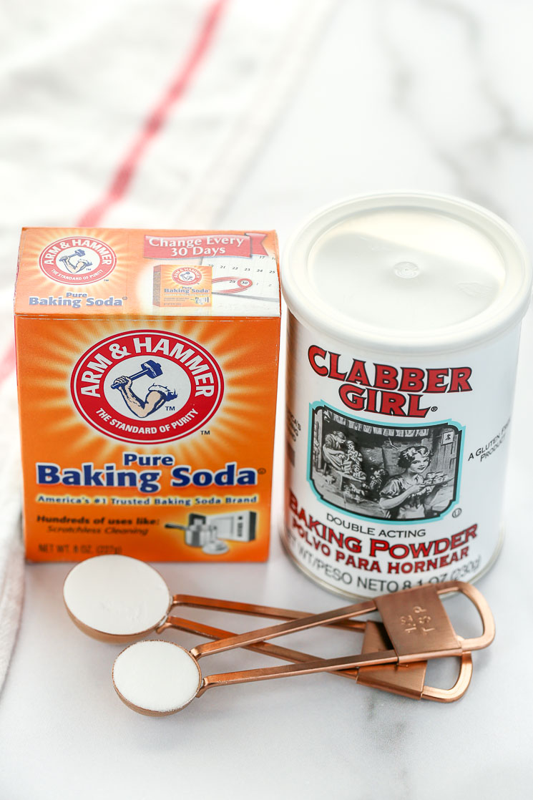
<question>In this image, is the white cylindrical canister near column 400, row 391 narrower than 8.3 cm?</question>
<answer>Yes.</answer>
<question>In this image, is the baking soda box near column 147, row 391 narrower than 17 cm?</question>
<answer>Yes.</answer>
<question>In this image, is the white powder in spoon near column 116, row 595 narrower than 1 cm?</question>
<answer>No.</answer>
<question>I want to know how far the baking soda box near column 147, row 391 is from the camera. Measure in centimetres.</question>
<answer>46.0 cm.</answer>
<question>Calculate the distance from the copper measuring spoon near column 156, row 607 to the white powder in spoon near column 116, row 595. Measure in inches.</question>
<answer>0.5 in.</answer>
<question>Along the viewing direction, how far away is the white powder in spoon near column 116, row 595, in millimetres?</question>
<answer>474 mm.</answer>
